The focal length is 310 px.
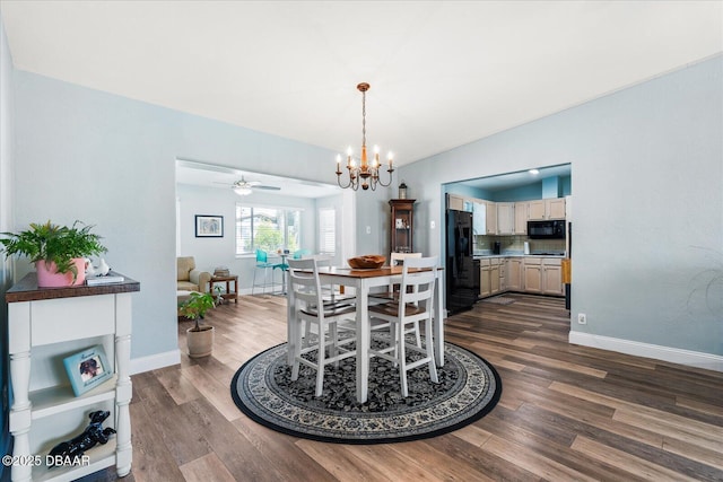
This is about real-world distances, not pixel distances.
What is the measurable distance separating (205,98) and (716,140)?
4.58 meters

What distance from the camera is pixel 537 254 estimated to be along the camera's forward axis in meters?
6.81

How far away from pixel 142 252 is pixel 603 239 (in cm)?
461

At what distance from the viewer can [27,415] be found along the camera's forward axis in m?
1.27

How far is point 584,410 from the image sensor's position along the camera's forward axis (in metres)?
2.05

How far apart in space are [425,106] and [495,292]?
4.56 metres

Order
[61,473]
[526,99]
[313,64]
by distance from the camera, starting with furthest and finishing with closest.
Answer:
[526,99] > [313,64] > [61,473]

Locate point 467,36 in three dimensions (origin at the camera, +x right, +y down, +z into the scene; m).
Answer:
(0.75, -1.46, 2.20)

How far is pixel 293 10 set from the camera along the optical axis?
1889mm

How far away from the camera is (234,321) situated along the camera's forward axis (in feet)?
14.8

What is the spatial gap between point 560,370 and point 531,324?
1620 millimetres

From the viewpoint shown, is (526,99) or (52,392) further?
(526,99)

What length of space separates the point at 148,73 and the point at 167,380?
250 centimetres

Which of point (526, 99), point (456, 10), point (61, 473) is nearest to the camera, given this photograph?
point (61, 473)

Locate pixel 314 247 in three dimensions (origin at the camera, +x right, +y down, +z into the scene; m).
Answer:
(-1.27, 0.18, 8.36)

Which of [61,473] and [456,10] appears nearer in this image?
[61,473]

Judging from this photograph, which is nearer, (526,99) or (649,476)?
(649,476)

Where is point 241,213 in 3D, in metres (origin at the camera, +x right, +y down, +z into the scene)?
(-2.80, -0.63, 7.17)

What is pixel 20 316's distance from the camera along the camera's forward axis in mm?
1240

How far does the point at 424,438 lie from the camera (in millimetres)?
1771

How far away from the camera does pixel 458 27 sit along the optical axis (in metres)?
2.10

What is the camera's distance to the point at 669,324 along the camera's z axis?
9.57 feet

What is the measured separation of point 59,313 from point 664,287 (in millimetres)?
4503
